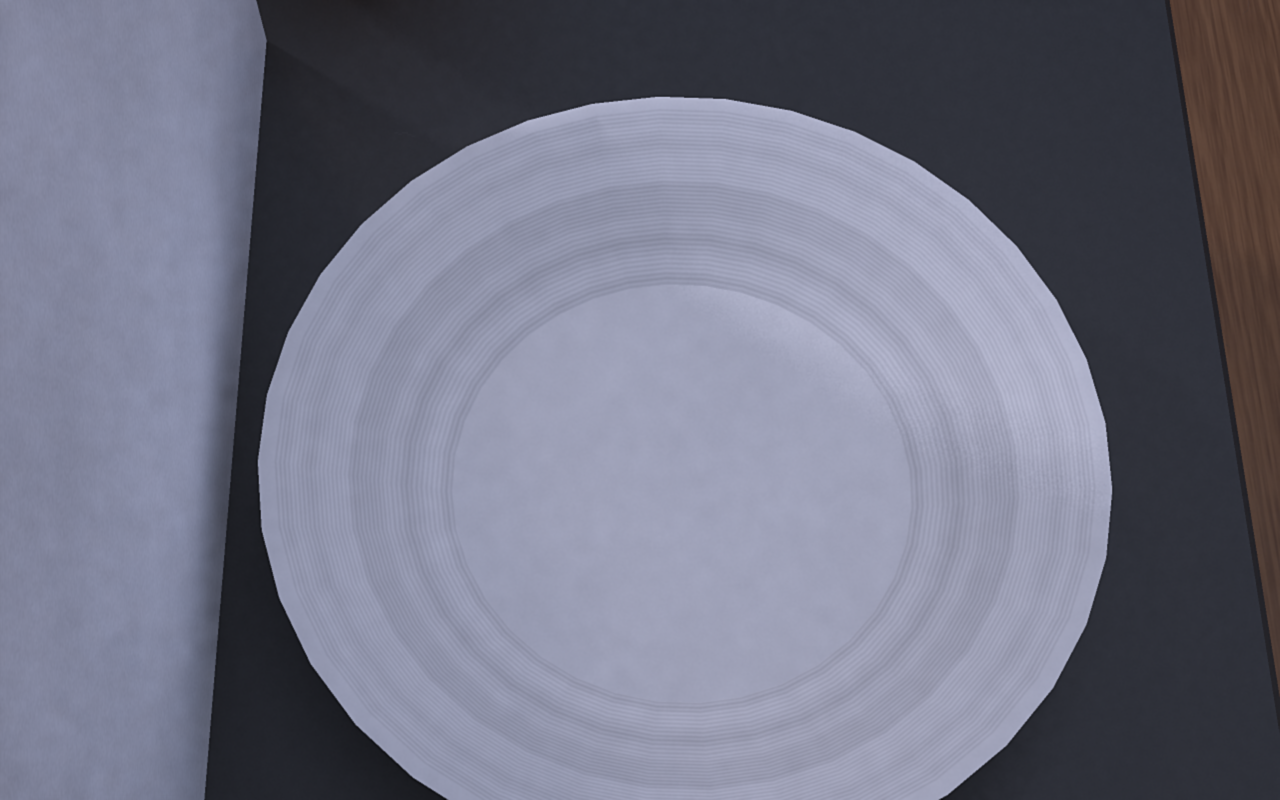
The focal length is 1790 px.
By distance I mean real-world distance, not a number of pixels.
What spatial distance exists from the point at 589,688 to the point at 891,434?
0.083 meters

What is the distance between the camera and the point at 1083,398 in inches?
13.89

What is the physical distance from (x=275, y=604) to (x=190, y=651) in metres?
0.030

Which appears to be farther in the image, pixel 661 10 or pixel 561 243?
pixel 661 10

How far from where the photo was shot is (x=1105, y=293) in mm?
390

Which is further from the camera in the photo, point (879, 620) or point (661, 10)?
point (661, 10)

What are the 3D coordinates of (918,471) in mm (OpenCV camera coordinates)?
(57, 15, 364)

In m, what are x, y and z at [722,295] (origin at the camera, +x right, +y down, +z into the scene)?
(0.018, -0.022, 0.383)

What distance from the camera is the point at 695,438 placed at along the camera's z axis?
1.206ft

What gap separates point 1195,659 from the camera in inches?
13.87

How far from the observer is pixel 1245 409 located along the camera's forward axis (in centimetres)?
107.2

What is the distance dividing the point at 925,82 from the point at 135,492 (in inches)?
8.43

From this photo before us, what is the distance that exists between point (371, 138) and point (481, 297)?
0.055 m

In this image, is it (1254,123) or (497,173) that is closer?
(497,173)

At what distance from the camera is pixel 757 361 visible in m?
0.376

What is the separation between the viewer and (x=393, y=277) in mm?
368

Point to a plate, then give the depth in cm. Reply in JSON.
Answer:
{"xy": [684, 467], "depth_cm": 36.4}

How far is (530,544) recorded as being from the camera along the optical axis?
356 mm
